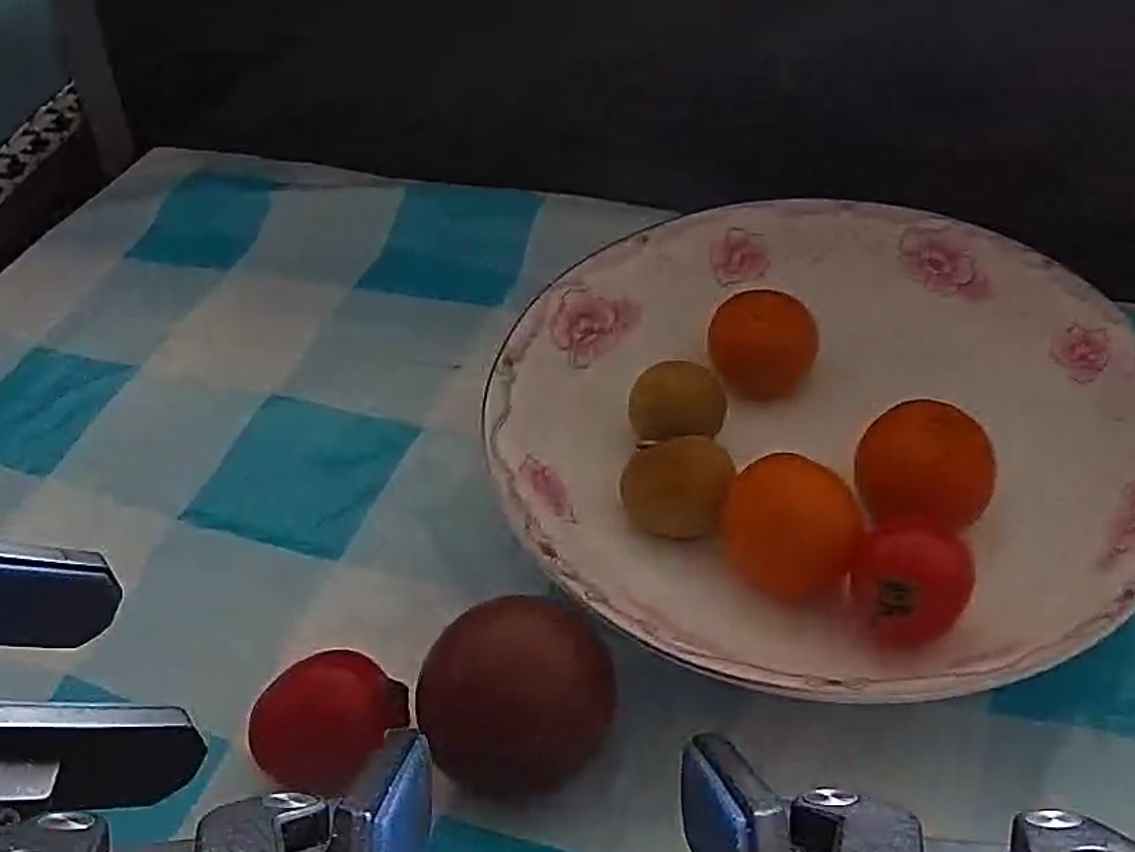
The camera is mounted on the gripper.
Pick right or left: where is the dark maroon round fruit at <517, 683> relative to the blue-checked cloth at <227, 379> in the photo?
A) right
B) left
Answer: A) right
Suppose the blue-checked cloth at <227, 379> doesn't move. Would the dark maroon round fruit at <517, 683> have to travel farther from the camera or closer to the camera to reach it?
A) farther
B) closer
Answer: A) farther
Is the width of the dark maroon round fruit at <517, 683> smaller than 8.8 cm?
A) Yes
B) No
Answer: A) Yes
Destination is the white flower-patterned plate at <922, 304>. Moving the dark maroon round fruit at <517, 683> there: closer to the camera or farther from the camera?
A) closer
B) farther
Answer: B) farther
Is the dark maroon round fruit at <517, 683> positioned on the right or on the left of the white flower-patterned plate at <922, 304>, as seen in the image?
A) left
B) right
Answer: A) left
To reach the blue-checked cloth at <227, 379> in this image, which way should the dark maroon round fruit at <517, 683> go vertically?
A) down
B) up
Answer: B) up
